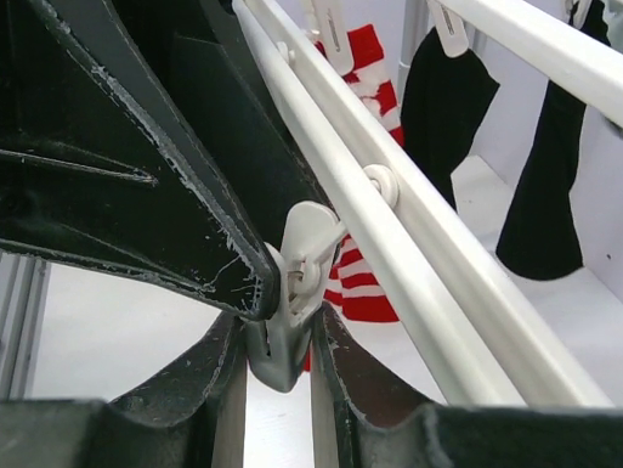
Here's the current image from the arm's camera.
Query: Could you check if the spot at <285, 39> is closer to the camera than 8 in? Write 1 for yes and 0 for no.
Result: 1
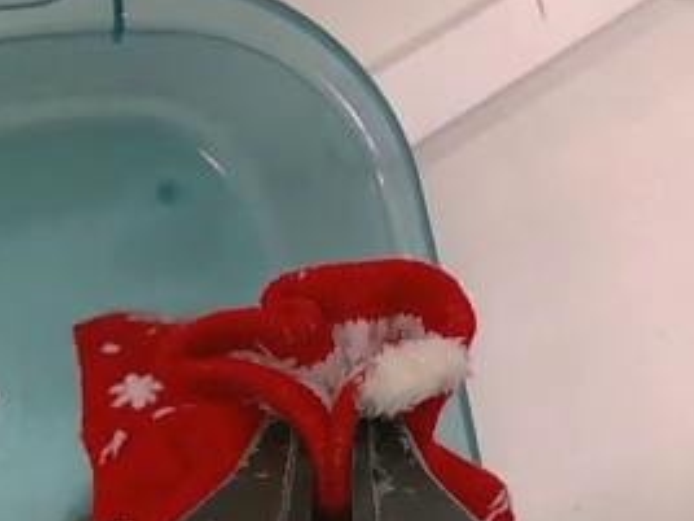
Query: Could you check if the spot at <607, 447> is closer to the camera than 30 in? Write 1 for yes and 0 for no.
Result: 1
